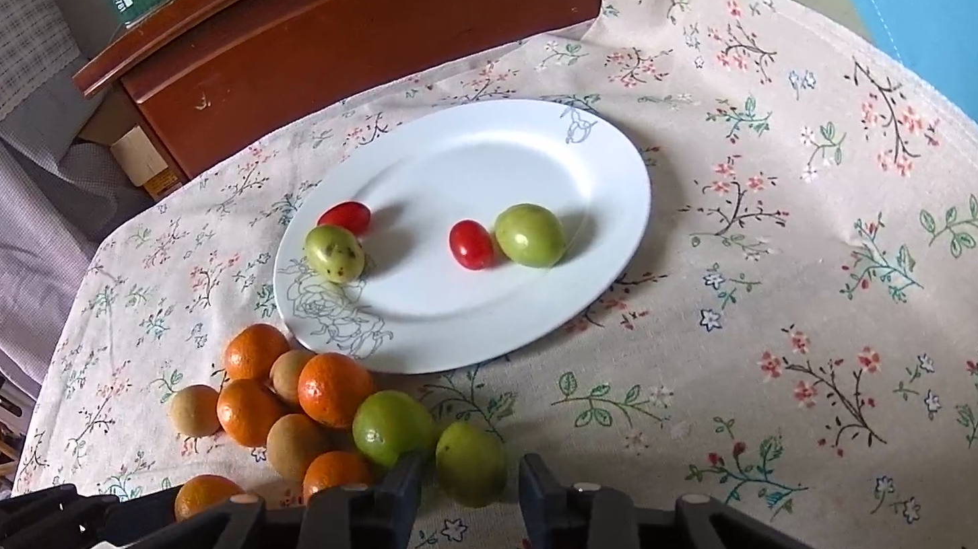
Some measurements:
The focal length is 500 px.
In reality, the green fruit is 24 millimetres wide.
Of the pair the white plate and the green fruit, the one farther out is the white plate.
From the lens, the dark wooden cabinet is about 315 millimetres away.
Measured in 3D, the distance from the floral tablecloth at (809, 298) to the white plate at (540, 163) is 162 millimetres.
